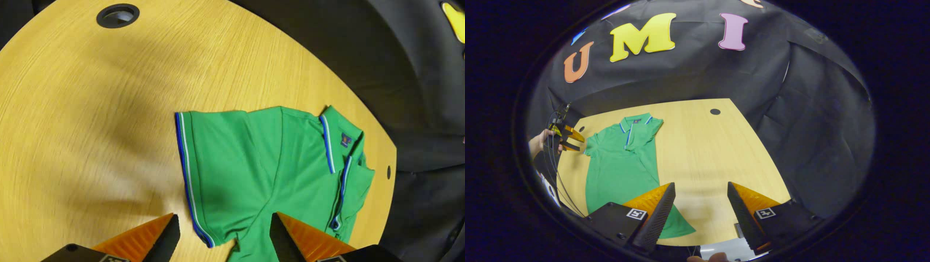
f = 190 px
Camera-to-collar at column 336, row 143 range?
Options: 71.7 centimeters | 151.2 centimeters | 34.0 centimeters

34.0 centimeters

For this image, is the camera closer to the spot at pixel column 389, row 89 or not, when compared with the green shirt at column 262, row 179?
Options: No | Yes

No

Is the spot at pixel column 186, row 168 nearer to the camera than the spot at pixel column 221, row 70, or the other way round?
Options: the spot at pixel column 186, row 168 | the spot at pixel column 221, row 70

the spot at pixel column 186, row 168

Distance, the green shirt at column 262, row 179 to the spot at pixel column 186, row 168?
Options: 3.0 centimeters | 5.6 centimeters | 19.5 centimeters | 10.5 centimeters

10.5 centimeters

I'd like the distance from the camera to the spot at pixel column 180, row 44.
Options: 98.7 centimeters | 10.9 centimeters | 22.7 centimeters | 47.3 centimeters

22.7 centimeters

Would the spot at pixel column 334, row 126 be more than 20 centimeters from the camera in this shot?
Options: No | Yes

Yes

